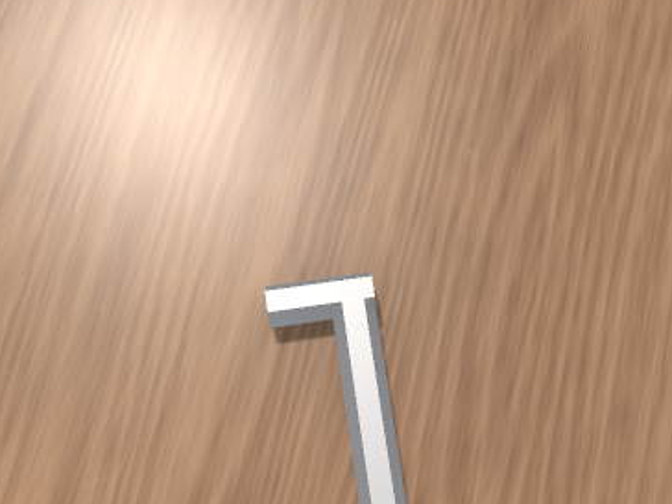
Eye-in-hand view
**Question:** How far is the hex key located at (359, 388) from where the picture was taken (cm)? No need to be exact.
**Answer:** 19cm

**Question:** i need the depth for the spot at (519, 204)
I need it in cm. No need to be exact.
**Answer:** 21cm

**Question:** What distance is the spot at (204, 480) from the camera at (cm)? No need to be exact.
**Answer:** 19cm

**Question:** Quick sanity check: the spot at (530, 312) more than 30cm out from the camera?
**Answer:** no

